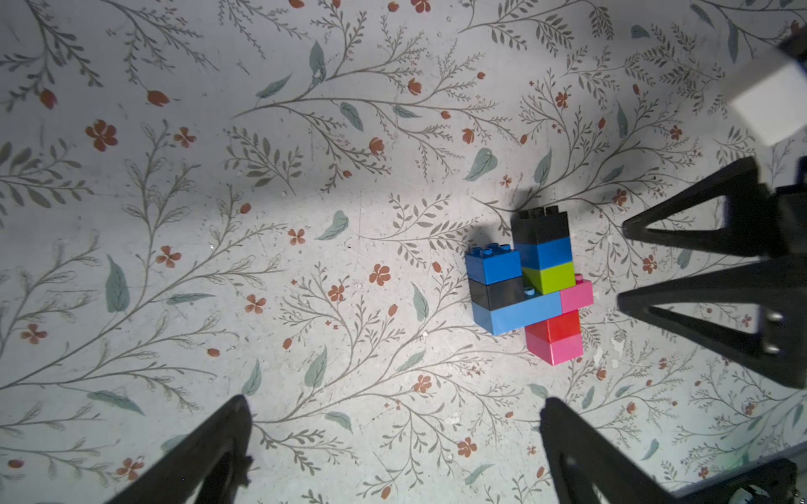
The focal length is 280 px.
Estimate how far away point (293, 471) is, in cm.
22.0
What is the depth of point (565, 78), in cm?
25.2
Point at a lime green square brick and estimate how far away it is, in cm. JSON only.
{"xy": [553, 279], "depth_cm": 22.8}
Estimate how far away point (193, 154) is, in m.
0.189
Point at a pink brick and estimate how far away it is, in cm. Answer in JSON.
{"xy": [556, 352], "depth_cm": 23.2}
